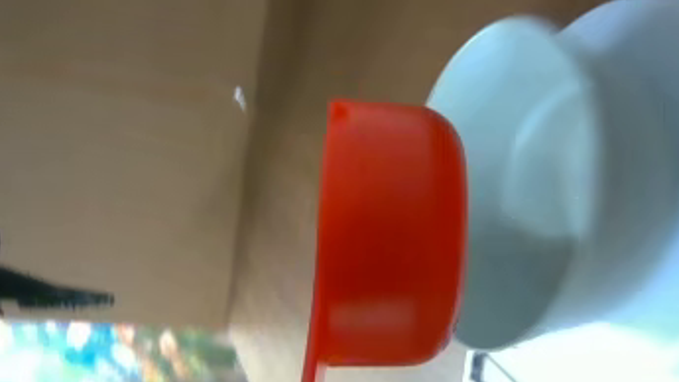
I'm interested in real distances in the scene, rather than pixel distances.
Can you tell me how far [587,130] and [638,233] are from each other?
1.50 inches

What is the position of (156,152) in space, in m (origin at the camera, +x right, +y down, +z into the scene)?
(-0.290, -0.060, 1.009)

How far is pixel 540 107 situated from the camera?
0.901 ft

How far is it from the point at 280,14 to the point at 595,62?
0.760 m

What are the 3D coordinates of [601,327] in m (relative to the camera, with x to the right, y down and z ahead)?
(0.100, 0.052, 0.243)

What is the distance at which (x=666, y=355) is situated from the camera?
0.710 ft

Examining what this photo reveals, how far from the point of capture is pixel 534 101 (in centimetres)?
27.5

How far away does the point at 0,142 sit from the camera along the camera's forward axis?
92.9 centimetres

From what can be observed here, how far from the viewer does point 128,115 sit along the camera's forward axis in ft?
3.219

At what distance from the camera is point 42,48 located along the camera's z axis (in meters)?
0.919

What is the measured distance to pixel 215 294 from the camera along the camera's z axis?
3.611 ft

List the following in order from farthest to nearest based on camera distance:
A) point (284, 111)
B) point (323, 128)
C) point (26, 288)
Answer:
1. point (284, 111)
2. point (323, 128)
3. point (26, 288)

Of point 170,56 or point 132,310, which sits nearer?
point 170,56

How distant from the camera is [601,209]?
0.185 meters

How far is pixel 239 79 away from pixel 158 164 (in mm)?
186

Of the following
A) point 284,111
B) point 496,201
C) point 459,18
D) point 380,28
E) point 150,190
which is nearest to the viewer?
point 496,201

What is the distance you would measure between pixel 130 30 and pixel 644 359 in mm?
890

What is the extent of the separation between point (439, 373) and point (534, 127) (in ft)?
0.671

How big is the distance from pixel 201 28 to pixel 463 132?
2.557 ft

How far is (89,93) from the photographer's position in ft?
3.132

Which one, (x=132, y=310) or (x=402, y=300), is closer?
(x=402, y=300)

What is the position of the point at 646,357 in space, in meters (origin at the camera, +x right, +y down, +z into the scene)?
(0.109, 0.059, 0.225)

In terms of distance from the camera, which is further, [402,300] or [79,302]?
[79,302]
